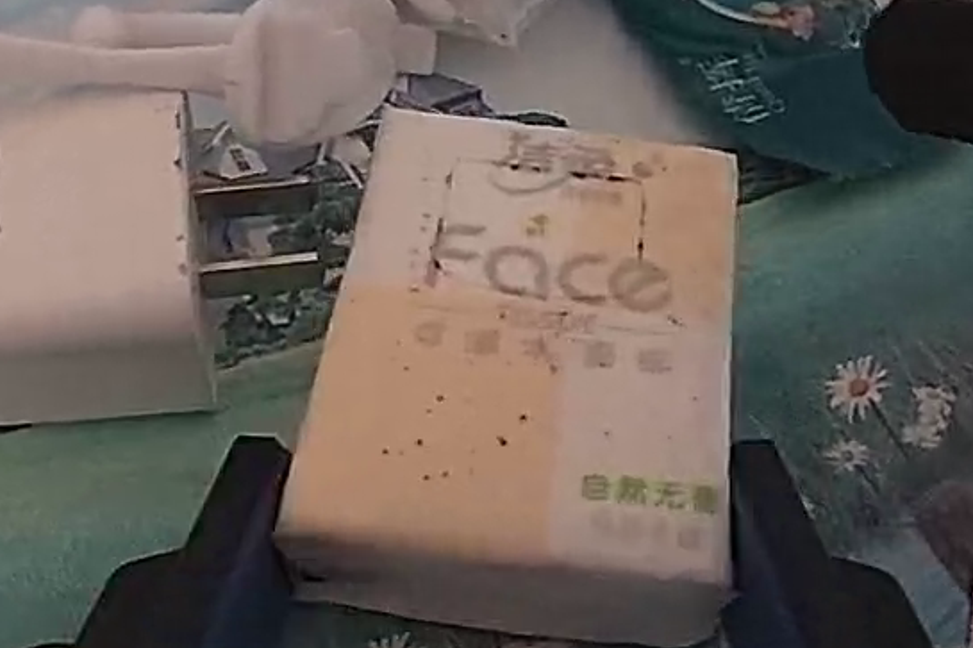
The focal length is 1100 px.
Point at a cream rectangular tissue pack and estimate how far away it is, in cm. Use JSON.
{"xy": [513, 436], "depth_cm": 11.2}
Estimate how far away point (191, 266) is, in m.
0.121
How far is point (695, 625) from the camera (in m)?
0.113
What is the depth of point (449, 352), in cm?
11.8
